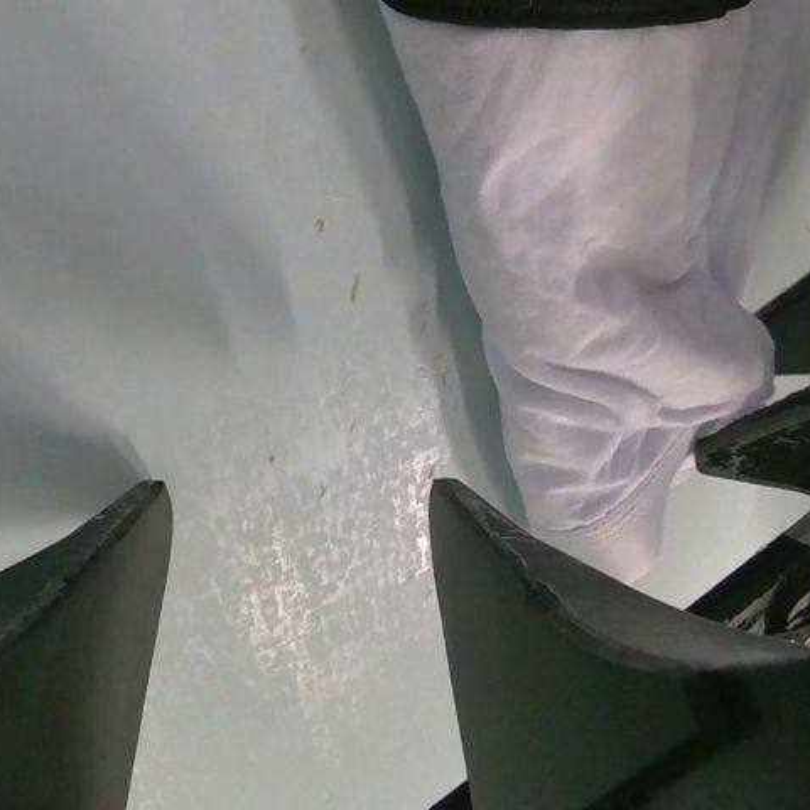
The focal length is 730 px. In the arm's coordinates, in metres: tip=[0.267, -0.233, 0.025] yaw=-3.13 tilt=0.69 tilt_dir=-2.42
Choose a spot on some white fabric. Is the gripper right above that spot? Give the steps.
White fabric: pixel (604, 130)
Where the gripper would land: (254, 461)
Offset right in the picture ≈ 0.069 m
Offset up in the picture ≈ 0.068 m
Picture right, in the arm's axes = (cos(yaw), sin(yaw)) = (cos(-3.13), sin(-3.13)) = (-1.000, -0.012)
Picture up, in the arm's axes = (-sin(yaw), cos(yaw)) = (0.012, -1.000)
Move = offset right × picture right + offset up × picture up = 0.069 × (-1.000, -0.012) + 0.068 × (0.012, -1.000) = (-0.068, -0.069) m
Target = tip + move = (0.267, -0.233) + (-0.068, -0.069) = (0.199, -0.302) m
Distance to move = √((-0.068)² + (-0.069)²) = 0.097 m
Lined up (within 0.02 m)? 0.097 ≥ 0.02, so no
